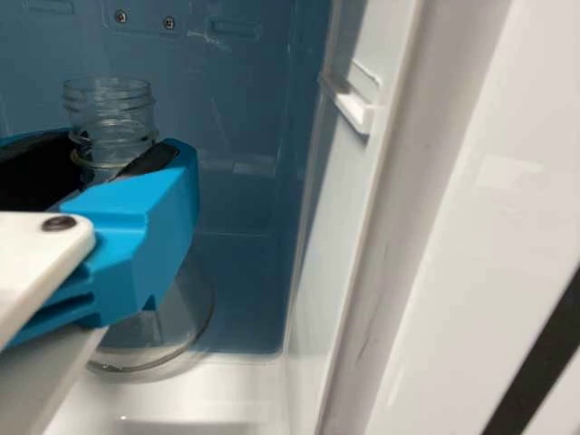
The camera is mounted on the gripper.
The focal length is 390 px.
Question: distance camera the spot at <415, 220>
Answer: roughly 92 mm

Question: Tell me how far it is between the spot at <565, 343> and the spot at <520, 50>.
Answer: roughly 49 mm

Question: For this image, determine the depth of the spot at <565, 343>.
Answer: roughly 64 mm

